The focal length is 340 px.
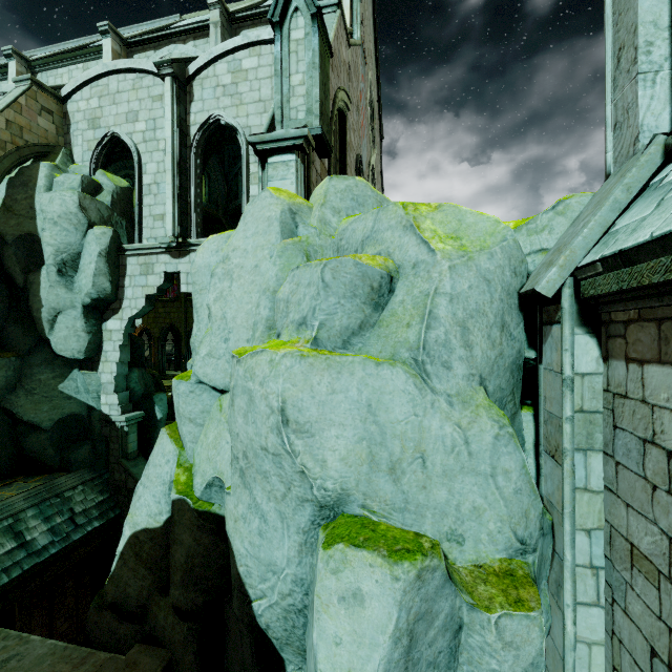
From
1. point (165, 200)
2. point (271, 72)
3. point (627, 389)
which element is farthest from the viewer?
point (165, 200)

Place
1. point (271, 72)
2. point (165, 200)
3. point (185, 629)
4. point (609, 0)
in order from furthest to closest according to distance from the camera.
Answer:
1. point (165, 200)
2. point (271, 72)
3. point (185, 629)
4. point (609, 0)

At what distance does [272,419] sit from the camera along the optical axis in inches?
136

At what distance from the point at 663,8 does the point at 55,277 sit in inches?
632

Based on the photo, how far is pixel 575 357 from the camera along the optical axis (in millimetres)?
3461

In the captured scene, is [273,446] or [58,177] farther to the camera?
[58,177]

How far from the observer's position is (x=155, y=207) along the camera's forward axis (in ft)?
42.3

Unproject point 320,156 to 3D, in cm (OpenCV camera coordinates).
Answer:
(-33, -391, 734)

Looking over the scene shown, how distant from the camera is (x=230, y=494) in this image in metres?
4.44

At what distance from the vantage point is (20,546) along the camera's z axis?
32.7 ft

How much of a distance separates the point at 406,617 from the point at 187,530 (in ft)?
14.1

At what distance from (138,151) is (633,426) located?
53.6 feet

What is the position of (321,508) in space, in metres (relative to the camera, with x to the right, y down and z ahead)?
(-0.14, 1.70, 3.31)

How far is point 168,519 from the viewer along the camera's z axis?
623 centimetres

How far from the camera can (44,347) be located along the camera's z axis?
41.4ft

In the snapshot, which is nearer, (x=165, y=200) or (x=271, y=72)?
(x=271, y=72)

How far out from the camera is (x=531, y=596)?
119 inches

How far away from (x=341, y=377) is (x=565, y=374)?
2.31 m

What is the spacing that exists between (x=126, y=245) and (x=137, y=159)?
3.35m

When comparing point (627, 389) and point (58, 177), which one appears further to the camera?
point (58, 177)

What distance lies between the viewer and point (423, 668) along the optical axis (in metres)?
2.70

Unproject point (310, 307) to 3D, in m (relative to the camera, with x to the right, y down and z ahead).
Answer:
(-0.32, -0.35, 4.12)

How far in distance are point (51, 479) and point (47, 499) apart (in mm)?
1014
